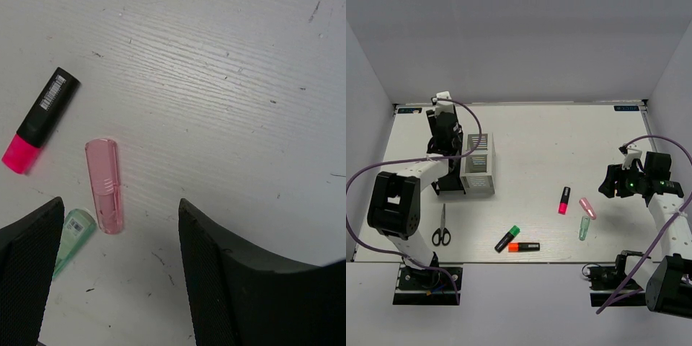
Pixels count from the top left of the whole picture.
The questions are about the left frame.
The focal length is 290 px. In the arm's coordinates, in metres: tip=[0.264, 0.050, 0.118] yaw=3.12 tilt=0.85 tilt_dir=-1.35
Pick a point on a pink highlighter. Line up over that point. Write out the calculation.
Pink highlighter: pixel (41, 121)
Where the gripper would land: (158, 182)
Error right in the picture ≈ -0.104 m
Error up in the picture ≈ 0.054 m
Picture right, in the arm's axes = (cos(yaw), sin(yaw)) = (cos(3.12), sin(3.12)) = (-1.000, 0.022)
Picture up, in the arm's axes = (-sin(yaw), cos(yaw)) = (-0.022, -1.000)
Move = error right × picture right + error up × picture up = -0.104 × (-1.000, 0.022) + 0.054 × (-0.022, -1.000) = (0.103, -0.056) m
Target = tip + move = (0.264, 0.050) + (0.103, -0.056) = (0.367, -0.006) m
Distance to move = √(0.103² + (-0.056)²) = 0.117 m
Lined up to begin with (within 0.02 m)? 0.117 ≥ 0.02, so no
